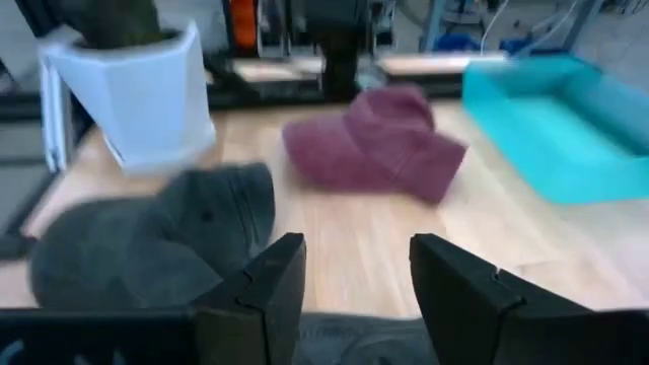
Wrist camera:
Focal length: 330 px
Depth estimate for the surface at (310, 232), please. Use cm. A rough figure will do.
The camera is 32 cm from the surface at (310, 232).

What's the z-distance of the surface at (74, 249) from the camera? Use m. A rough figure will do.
Close to 0.26 m.

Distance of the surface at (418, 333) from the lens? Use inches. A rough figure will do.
Approximately 8 in.

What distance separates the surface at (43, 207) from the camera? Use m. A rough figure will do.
It's about 0.34 m away.

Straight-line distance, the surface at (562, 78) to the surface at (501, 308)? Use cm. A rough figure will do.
Approximately 60 cm.

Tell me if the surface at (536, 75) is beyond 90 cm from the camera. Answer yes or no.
No.

